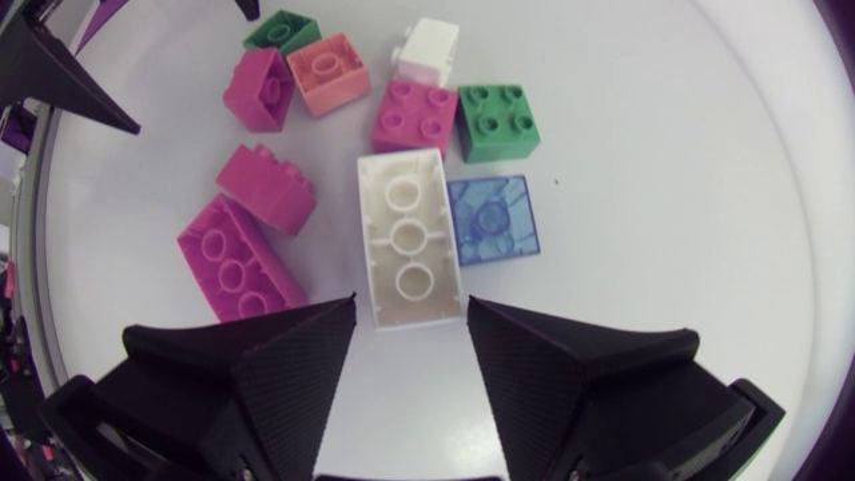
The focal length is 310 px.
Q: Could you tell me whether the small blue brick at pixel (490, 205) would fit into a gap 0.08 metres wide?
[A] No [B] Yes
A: B
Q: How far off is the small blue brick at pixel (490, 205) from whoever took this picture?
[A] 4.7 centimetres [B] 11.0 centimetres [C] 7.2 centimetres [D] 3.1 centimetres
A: B
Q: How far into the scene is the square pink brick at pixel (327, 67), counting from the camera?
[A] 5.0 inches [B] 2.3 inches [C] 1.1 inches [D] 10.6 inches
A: A
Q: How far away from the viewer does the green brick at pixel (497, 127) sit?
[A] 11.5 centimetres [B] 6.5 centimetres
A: A
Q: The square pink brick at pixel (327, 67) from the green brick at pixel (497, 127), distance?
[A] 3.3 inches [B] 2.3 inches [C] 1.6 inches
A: A
